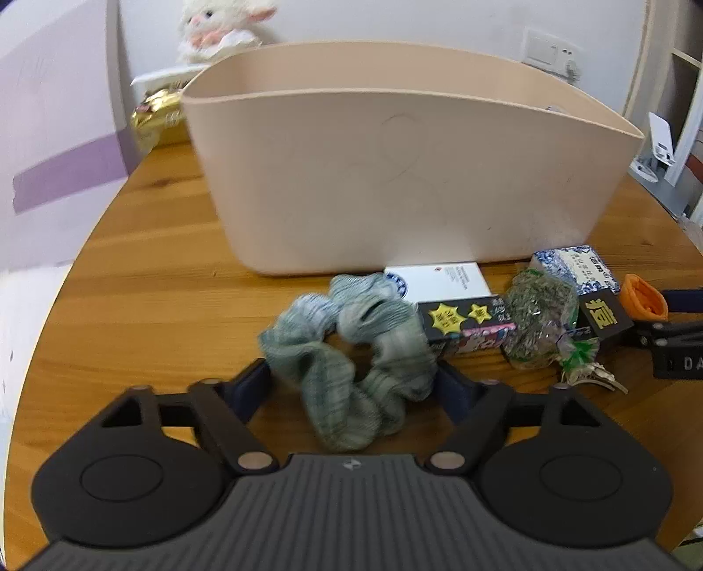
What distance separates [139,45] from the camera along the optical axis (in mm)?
365

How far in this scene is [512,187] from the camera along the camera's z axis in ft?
0.476

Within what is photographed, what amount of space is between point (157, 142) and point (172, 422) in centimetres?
38.8

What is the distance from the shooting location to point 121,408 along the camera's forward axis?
0.073m

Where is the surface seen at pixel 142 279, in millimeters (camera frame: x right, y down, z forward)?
(-146, -4, 195)

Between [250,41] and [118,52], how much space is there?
11.54 inches

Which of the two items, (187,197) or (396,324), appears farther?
(187,197)

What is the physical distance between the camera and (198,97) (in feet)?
0.467

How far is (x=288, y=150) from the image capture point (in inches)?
4.77

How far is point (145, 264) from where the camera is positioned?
20.4 centimetres

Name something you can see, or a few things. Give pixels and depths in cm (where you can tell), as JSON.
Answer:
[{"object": "green checked scrunchie", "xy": [351, 364]}, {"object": "wooden tabletop", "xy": [145, 281], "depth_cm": 19.3}, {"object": "beige bin", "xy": [395, 175], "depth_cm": 13.5}]

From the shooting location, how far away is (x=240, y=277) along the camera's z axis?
19.6 cm

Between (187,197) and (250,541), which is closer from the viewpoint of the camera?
(250,541)

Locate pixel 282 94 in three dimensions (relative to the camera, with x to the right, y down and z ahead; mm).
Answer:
(-25, -68, 101)

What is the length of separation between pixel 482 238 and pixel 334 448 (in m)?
0.134

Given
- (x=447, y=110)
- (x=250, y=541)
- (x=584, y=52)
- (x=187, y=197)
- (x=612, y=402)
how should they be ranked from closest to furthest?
(x=250, y=541) → (x=447, y=110) → (x=612, y=402) → (x=187, y=197) → (x=584, y=52)

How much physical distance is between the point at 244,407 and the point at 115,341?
117 millimetres

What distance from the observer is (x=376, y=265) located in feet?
0.606
